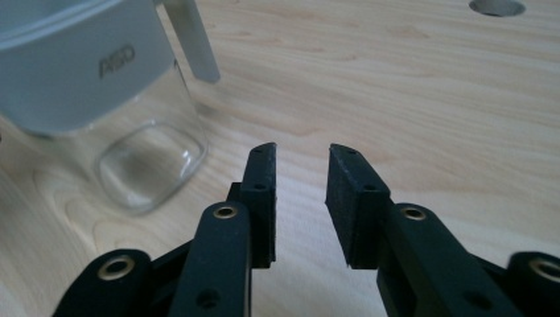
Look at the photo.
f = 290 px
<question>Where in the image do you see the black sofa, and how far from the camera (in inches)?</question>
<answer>no black sofa in this image</answer>
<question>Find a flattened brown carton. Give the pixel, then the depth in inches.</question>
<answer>not in the image</answer>
